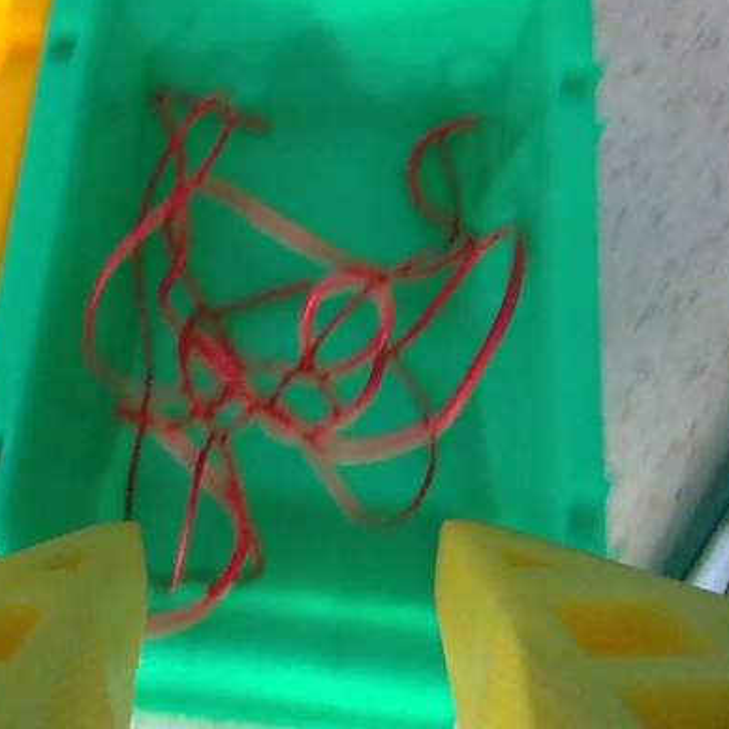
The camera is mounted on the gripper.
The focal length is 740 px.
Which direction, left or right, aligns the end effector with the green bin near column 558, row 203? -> Right for the green bin near column 558, row 203.
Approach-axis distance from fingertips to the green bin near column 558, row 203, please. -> Approx. 7 cm.
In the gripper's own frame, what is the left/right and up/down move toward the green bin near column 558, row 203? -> Shift 6 cm right and 2 cm up.
